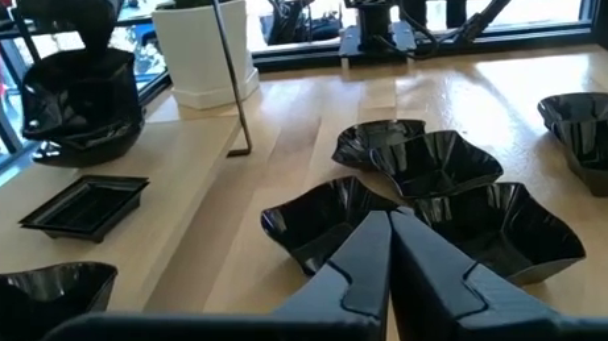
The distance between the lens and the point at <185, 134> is 0.441 meters.
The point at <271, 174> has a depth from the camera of 0.443 meters.
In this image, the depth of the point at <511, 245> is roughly 0.285 meters.
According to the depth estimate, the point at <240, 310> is 0.289 meters from the camera.
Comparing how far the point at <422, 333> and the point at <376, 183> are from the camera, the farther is the point at <376, 183>.
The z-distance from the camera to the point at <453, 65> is 0.647 meters.
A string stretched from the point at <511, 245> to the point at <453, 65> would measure 0.432 meters.
